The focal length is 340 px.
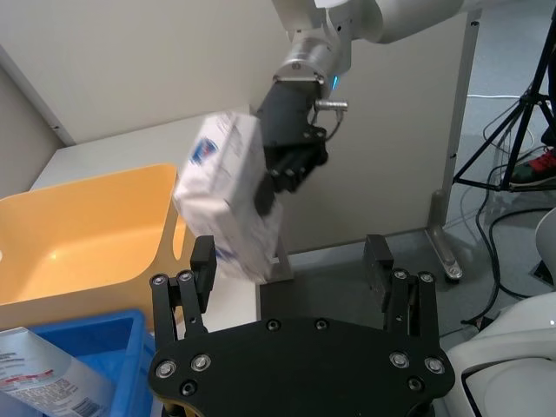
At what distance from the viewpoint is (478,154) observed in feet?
4.965

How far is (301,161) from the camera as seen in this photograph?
0.799 ft

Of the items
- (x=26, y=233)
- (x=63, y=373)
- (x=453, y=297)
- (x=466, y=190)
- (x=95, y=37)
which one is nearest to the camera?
(x=63, y=373)

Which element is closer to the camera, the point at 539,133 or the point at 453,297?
the point at 453,297

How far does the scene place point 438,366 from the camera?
0.332 feet

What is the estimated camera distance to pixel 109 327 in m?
0.378

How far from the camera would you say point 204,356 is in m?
0.104

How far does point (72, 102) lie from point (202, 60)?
0.332 metres

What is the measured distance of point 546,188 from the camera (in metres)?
1.618

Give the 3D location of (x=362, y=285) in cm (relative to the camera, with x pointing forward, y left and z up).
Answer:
(140.5, -34.9, -31.6)

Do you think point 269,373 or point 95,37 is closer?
point 269,373

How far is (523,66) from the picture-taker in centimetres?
237.9

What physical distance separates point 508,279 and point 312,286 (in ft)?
2.576

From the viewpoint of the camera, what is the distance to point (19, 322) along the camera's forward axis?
0.374 metres

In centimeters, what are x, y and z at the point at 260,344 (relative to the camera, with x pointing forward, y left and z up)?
(10.7, 0.6, -4.3)

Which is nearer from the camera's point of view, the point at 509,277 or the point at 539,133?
the point at 509,277

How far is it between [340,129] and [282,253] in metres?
0.576

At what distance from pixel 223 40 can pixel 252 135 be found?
65.1 centimetres

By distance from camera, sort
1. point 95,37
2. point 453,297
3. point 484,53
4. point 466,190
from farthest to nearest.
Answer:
point 484,53, point 466,190, point 453,297, point 95,37

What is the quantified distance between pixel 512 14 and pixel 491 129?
1980 mm

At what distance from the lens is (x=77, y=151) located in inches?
33.33

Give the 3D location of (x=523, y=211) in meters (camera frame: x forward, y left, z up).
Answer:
(1.615, -1.173, -0.014)

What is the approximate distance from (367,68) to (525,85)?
1.898 metres
